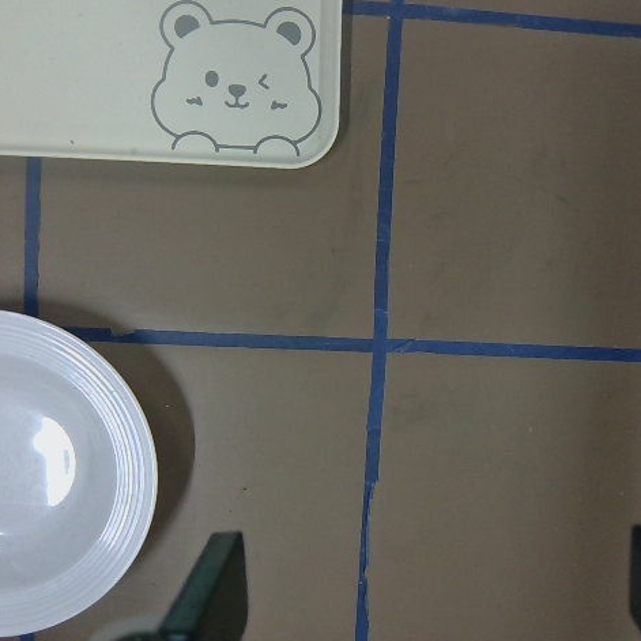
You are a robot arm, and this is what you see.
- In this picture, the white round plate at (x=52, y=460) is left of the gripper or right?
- left
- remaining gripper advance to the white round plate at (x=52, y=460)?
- 0.276 meters
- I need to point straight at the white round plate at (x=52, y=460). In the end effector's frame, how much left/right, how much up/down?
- left 0.248 meters; down 0.076 meters
